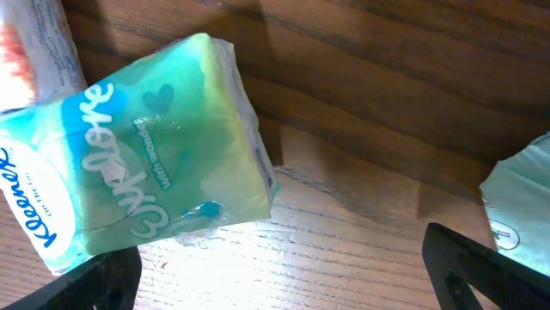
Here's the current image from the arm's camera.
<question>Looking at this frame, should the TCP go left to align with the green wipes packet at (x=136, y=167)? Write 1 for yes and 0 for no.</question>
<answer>1</answer>
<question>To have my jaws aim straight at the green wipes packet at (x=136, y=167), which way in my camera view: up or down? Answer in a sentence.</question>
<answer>From the wrist cam's viewpoint, getting the tool on the green wipes packet at (x=136, y=167) means going up.</answer>
